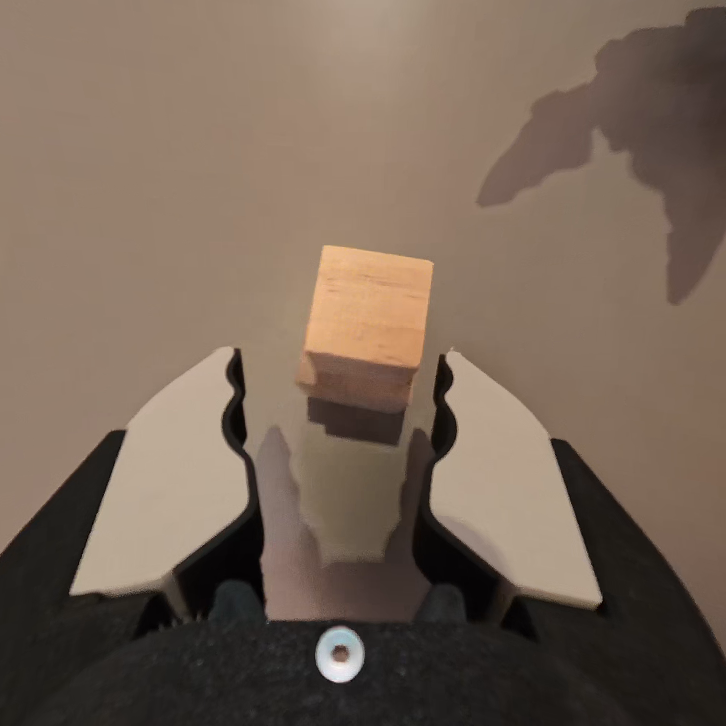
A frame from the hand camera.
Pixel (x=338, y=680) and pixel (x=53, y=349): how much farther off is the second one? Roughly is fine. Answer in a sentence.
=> Measured from the camera, pixel (x=53, y=349) sits behind pixel (x=338, y=680) by 17 cm.
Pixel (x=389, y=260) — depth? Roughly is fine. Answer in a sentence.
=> The camera's distance to pixel (x=389, y=260) comes out to 14 cm.
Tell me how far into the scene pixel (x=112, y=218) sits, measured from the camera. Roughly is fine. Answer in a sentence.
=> The estimated depth of pixel (x=112, y=218) from the camera is 23 cm.
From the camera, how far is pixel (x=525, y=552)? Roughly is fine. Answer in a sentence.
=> The distance between the lens and pixel (x=525, y=552) is 7 cm.
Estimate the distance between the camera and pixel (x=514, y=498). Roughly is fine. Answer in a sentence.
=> Pixel (x=514, y=498) is at a depth of 8 cm.
